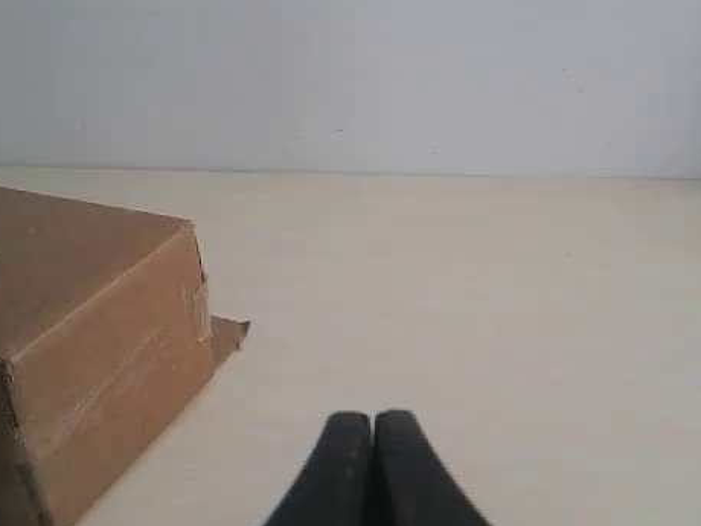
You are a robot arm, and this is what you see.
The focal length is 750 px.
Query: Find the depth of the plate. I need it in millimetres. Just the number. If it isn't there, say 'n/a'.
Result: n/a
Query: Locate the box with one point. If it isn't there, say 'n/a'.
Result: (49, 333)
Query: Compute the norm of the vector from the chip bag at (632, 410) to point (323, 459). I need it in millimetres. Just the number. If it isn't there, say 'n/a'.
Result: n/a
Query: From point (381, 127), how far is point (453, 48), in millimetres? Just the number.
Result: 93
